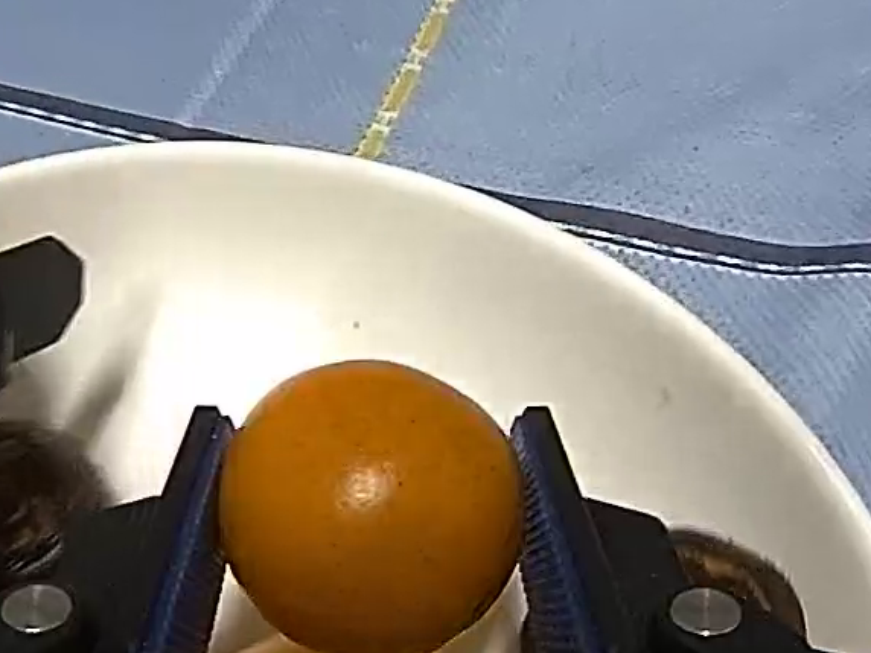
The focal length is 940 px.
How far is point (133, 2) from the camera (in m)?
0.266
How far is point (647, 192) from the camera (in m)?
0.205
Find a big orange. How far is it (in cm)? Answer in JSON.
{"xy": [372, 489], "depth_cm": 9.5}
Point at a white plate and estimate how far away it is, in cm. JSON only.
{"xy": [236, 268], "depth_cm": 18.1}
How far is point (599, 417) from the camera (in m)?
0.156
